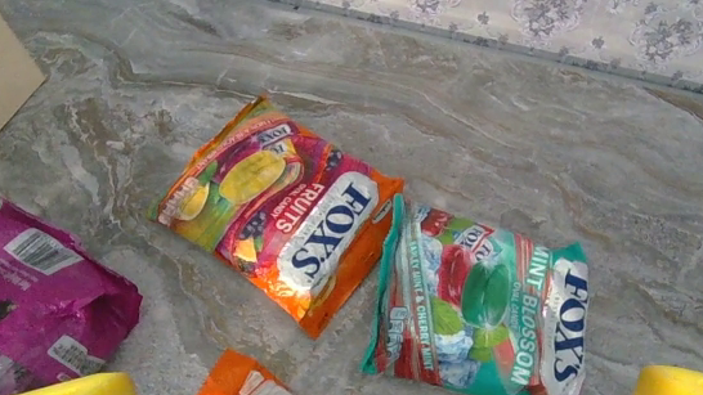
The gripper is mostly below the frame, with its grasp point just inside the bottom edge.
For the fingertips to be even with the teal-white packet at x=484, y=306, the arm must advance 18.6 centimeters.
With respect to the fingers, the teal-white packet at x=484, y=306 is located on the right.
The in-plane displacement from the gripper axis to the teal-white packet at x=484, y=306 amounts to 6.4 centimeters right and 12.0 centimeters down.
